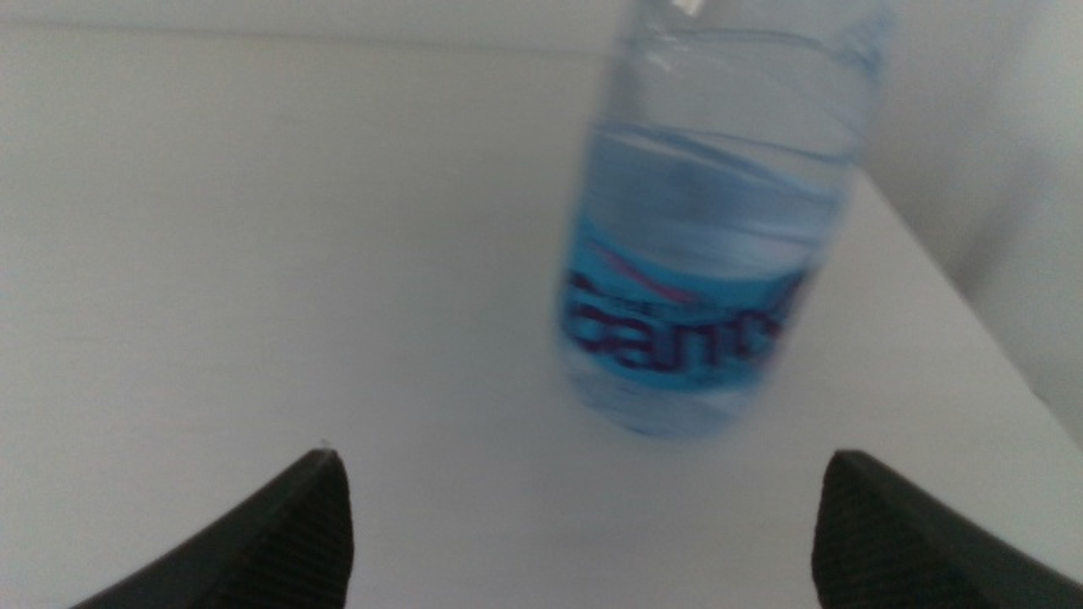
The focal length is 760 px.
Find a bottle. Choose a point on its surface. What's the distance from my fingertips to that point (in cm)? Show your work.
Where the fingertips would meet: pixel (577, 514), depth ≈ 11.9 cm
Bottle: pixel (670, 322), depth ≈ 18.8 cm
Forward = object depth - fingertip depth = 18.8 - 11.9 = 6.9 cm
Right of the fingertips ≈ 2.7 cm
Down from the fingertips ≈ -2.9 cm
Distance = √(forward² + right² + down²) = √(6.9² + 2.7² + (-2.9)²) = 8.0 cm
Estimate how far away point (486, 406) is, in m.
0.222
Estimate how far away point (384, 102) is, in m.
0.376
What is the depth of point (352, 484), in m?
0.196
